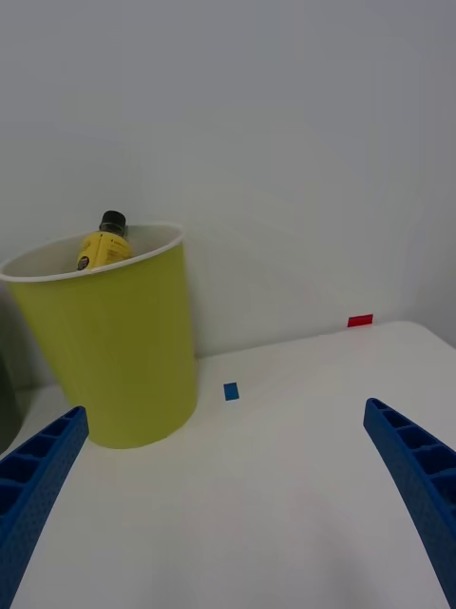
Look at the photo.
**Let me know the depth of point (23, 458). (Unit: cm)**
11.5 centimeters

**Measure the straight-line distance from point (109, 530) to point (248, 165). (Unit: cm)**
45.1 centimeters

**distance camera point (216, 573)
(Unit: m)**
0.302 meters

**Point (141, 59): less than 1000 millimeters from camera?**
Yes

